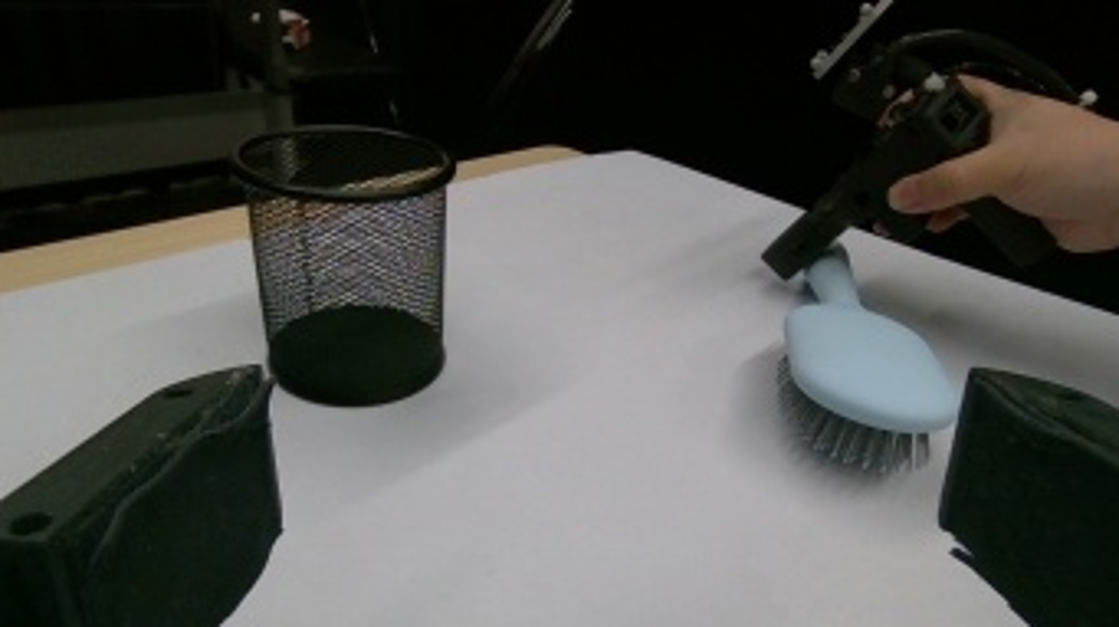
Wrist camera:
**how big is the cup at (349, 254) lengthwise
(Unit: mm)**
127 millimeters

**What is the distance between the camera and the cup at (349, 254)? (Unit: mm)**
276 millimeters

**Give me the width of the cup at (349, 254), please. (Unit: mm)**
74 millimeters

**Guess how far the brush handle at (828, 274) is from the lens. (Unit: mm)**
440 millimeters

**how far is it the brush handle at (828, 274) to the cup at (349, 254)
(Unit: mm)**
297 millimeters

